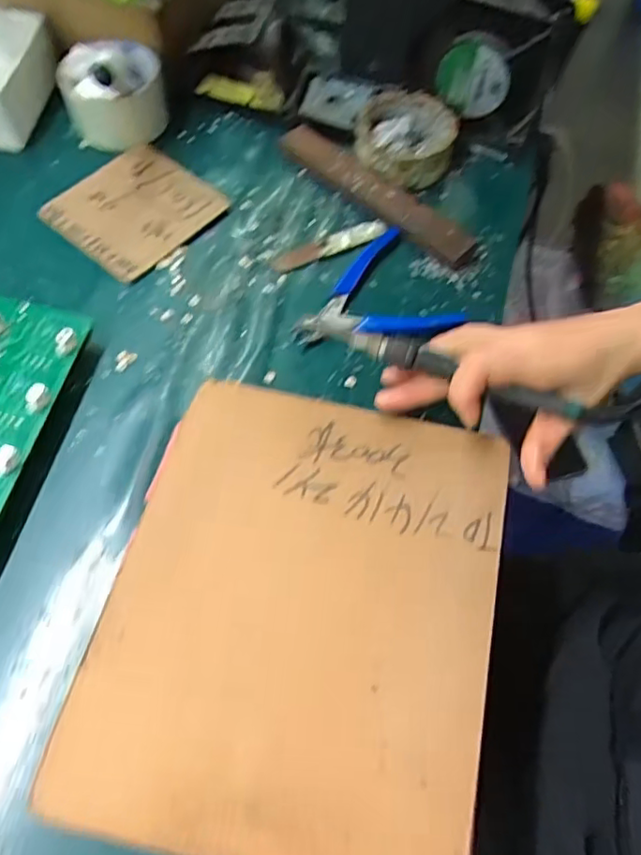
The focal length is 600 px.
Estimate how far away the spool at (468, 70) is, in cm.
48.4
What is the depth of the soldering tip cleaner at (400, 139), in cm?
51.2
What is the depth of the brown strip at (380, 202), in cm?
50.1
